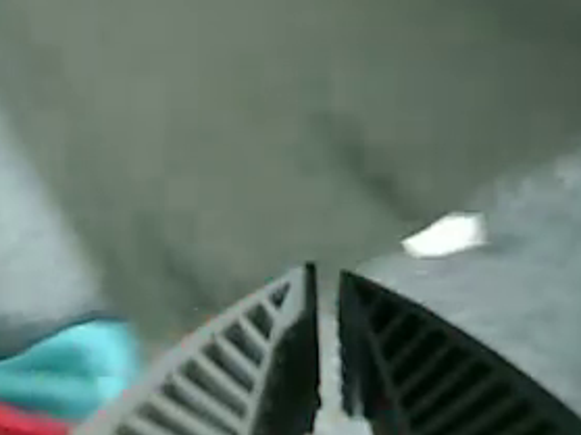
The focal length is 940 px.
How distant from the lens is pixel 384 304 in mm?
124

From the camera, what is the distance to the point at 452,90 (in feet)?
0.780

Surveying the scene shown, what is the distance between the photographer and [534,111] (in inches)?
9.26

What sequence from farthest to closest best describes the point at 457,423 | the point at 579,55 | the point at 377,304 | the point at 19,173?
the point at 19,173
the point at 579,55
the point at 377,304
the point at 457,423

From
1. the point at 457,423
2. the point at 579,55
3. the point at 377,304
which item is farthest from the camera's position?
the point at 579,55

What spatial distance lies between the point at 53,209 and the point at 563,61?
0.142 m

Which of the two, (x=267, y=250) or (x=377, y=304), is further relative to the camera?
(x=267, y=250)

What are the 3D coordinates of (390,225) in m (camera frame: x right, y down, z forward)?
(0.026, 0.002, 0.249)

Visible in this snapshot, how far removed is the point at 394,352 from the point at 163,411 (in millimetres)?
30

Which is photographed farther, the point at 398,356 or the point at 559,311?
the point at 559,311

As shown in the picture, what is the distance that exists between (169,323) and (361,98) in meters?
0.083

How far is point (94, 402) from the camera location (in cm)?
25.9

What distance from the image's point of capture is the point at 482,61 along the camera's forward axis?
23.5 cm

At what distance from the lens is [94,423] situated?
0.103 metres

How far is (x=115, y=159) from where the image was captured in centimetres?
25.9

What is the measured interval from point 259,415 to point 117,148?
0.166 m

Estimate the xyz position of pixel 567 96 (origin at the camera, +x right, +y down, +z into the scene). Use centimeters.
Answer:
(7.0, -3.1, 23.3)

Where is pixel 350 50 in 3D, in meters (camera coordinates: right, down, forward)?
(0.015, -0.043, 0.240)

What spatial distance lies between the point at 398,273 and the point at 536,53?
69 millimetres

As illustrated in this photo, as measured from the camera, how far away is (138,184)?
26.0cm

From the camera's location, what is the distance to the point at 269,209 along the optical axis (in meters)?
0.254

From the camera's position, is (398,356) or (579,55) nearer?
(398,356)

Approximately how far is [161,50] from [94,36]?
0.018 m
